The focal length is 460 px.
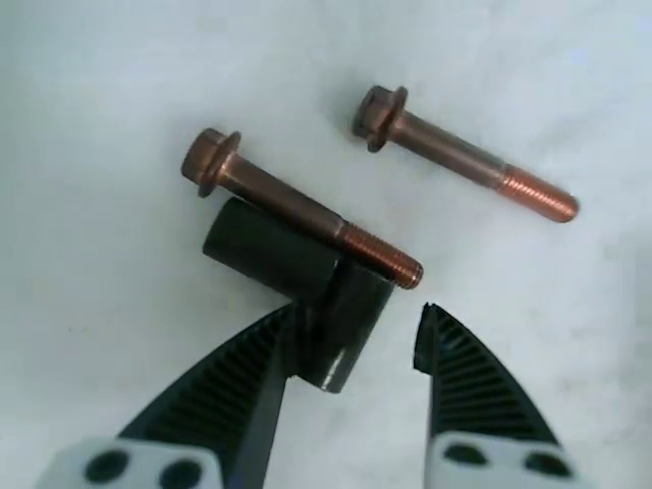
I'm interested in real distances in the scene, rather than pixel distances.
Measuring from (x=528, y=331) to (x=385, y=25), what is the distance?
0.113 m

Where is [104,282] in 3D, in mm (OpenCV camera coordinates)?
(-67, 11, 135)

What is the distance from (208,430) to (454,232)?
0.101 m

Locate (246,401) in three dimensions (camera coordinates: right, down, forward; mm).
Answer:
(-18, 32, 93)

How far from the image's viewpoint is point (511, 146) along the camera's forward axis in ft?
0.517

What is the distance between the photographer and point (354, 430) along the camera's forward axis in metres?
0.146

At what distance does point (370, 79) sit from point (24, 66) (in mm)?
103

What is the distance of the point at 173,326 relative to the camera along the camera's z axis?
0.452ft

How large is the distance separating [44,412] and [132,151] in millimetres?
79

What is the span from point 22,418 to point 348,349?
95 mm

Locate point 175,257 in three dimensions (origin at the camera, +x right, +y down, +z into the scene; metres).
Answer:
(-0.047, 0.004, 0.138)

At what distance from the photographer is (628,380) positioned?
0.536ft

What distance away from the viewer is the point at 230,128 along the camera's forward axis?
0.142 metres

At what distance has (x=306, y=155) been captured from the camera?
146 mm

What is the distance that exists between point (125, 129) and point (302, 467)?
11.6 centimetres

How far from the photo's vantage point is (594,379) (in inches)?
6.34

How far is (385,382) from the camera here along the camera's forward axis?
0.487ft

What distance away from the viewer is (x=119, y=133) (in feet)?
0.450
